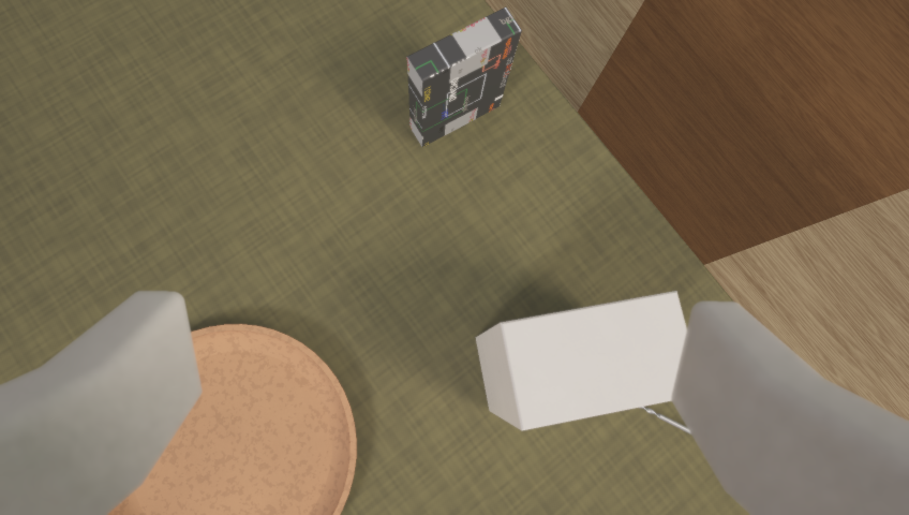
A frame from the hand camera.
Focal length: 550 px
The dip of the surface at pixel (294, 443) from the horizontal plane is 0°.
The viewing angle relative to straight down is 12°.
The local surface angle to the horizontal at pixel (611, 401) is 0°.
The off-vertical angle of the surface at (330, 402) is 64°.
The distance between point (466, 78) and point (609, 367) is 179 mm.
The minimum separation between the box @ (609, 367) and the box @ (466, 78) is 133 mm.
